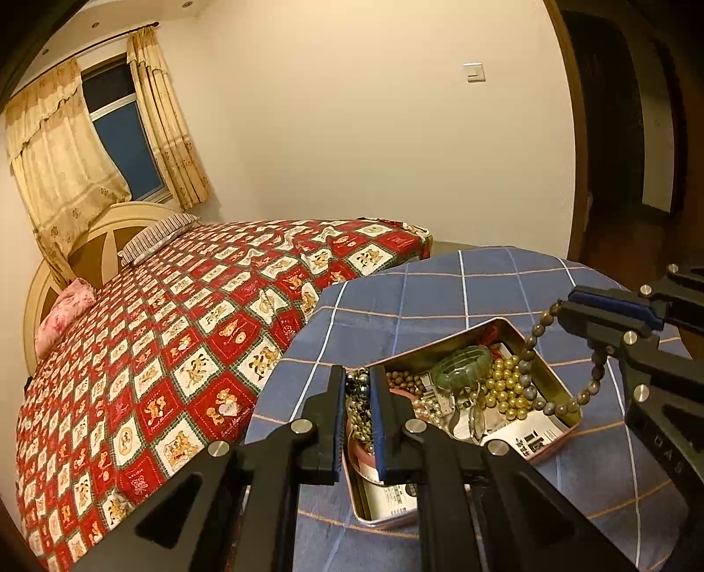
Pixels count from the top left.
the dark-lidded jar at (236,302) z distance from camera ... dark-lidded jar not visible
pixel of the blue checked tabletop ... (440,291)
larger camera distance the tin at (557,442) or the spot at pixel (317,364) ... the spot at pixel (317,364)
